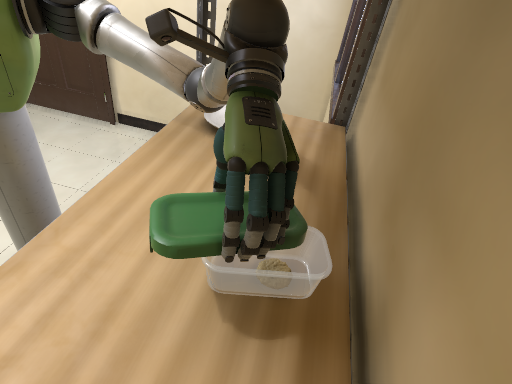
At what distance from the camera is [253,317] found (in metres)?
0.37

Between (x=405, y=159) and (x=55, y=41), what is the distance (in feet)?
10.00

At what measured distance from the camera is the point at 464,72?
0.29 meters

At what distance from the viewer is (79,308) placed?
0.35m

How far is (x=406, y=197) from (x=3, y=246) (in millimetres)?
1993

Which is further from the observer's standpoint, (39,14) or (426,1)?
(39,14)

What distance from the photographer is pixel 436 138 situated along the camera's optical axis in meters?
0.31

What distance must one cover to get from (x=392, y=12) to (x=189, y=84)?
500 mm

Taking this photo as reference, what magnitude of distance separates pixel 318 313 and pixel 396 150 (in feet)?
0.81

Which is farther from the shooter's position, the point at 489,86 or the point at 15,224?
the point at 15,224

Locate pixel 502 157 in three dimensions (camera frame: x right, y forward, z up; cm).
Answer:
(16.6, 20.4, 2.3)

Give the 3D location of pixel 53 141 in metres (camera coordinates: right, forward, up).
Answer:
(-1.645, 2.471, 0.410)

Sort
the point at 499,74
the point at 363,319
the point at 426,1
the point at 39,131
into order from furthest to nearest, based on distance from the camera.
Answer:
1. the point at 39,131
2. the point at 426,1
3. the point at 363,319
4. the point at 499,74

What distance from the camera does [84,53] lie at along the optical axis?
251.0 cm

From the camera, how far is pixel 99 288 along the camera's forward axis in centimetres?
37.4

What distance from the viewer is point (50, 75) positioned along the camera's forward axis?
2.70 meters

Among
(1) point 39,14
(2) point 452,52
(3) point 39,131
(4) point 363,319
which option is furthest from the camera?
(3) point 39,131

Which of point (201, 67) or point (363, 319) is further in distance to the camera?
point (201, 67)

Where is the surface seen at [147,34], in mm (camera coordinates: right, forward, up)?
(-228, 638, 330)

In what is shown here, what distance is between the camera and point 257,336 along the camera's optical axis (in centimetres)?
35.3

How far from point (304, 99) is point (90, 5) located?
6.267ft

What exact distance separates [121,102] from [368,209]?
276.8cm

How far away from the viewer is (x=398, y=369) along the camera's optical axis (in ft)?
0.89
